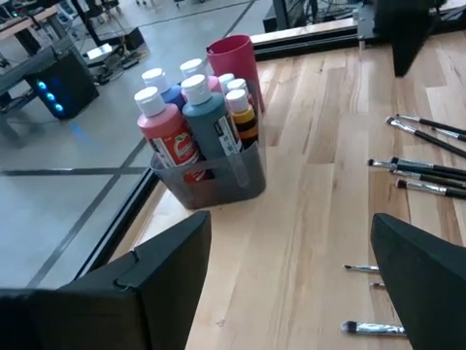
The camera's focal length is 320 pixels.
Q1. Sweeping left in the camera image, does the gripper travel away from or toward the dark handle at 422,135?
A1. away from

Q2. If something were placed exactly halfway between the white cap at 149,98 and the dark handle, would it appear to the left of the white cap at 149,98?
A2. no

Q3. Should someone who says the white cap at 149,98 appears left of the gripper in the wrist camera view be corrected?
A3. no

